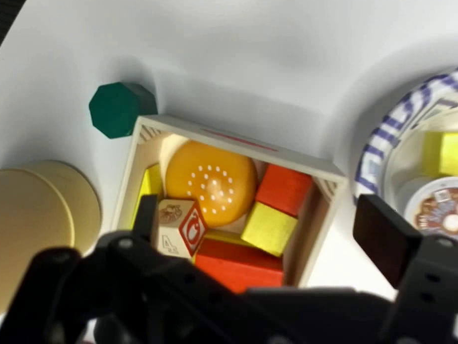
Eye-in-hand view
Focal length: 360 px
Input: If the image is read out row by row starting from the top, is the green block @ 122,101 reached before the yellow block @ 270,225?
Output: yes
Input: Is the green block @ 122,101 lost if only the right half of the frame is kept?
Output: yes
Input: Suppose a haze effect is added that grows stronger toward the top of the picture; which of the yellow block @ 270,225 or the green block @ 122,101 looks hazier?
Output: the green block
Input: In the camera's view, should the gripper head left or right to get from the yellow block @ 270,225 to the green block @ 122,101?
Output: left
